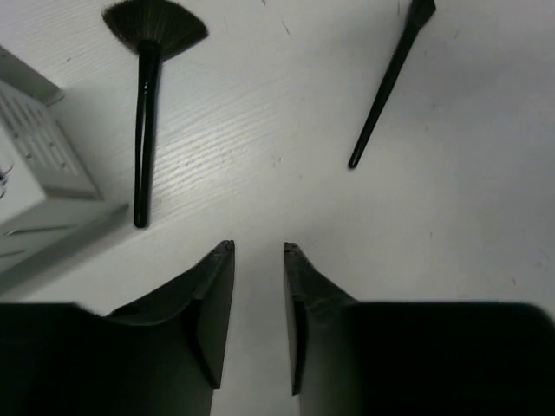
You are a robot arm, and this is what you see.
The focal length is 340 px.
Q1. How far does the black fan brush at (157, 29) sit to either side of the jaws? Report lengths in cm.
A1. Probably 8.8 centimeters to the left.

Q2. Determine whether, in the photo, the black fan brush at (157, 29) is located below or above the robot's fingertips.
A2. In the photo, the black fan brush at (157, 29) is above the robot's fingertips.

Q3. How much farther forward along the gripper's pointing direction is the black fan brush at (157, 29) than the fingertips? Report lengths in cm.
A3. About 20.5 centimeters, forward only.

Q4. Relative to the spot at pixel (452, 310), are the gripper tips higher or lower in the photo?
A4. The gripper tips are higher in the photo.

